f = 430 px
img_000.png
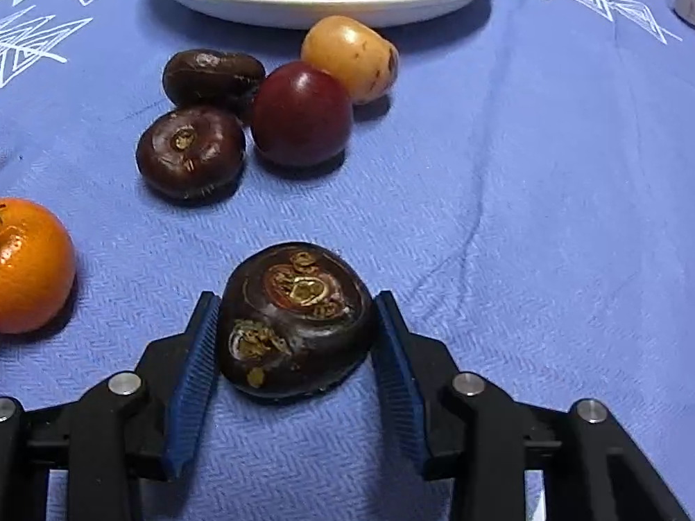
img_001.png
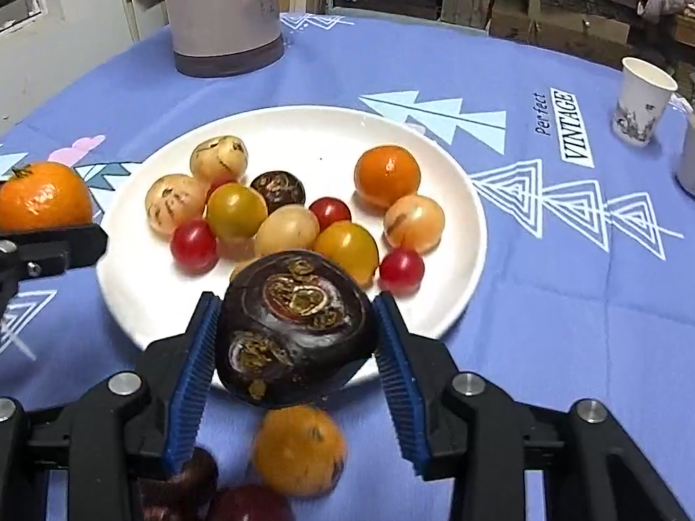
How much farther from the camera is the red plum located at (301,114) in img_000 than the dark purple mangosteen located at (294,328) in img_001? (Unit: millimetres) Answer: 45mm
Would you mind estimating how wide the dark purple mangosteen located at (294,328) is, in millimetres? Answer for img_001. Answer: ~41mm
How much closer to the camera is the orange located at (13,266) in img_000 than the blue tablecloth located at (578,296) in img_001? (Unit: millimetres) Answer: 131mm
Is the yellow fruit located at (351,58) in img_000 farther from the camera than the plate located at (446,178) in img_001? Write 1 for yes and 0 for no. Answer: 0
